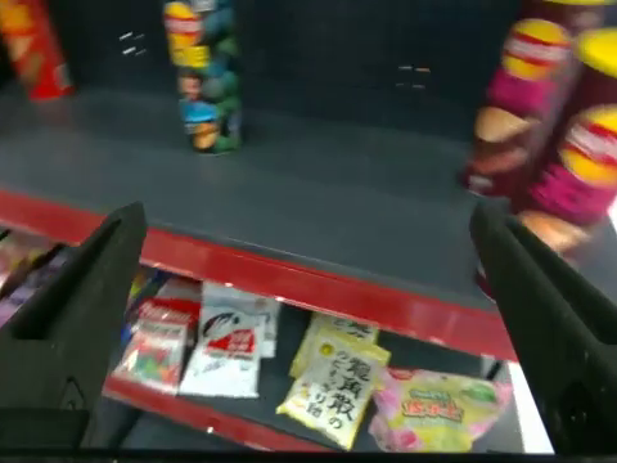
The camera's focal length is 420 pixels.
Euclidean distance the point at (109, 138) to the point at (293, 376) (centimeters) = 50
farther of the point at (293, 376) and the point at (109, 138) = point at (293, 376)
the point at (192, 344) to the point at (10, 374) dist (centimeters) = 76
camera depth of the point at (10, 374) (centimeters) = 7
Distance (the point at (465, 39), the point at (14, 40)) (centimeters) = 62
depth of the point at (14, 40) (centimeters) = 58
